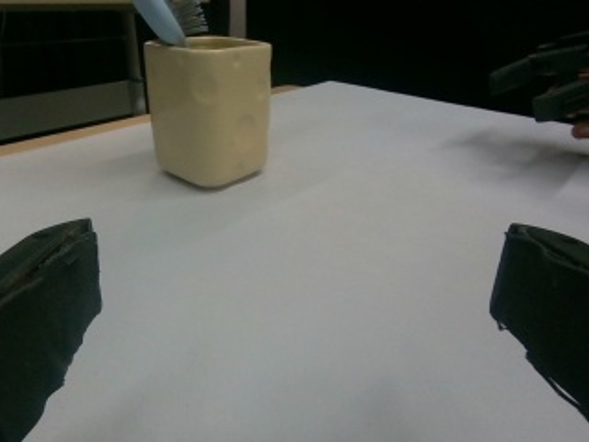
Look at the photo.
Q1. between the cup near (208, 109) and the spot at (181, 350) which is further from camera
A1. cup near (208, 109)

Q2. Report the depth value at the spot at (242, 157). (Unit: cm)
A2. 33.8

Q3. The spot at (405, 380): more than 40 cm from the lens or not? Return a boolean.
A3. False

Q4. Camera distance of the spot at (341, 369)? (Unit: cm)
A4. 18.7

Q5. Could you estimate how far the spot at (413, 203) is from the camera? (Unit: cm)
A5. 33.9

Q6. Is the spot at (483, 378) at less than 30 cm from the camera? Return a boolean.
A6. True

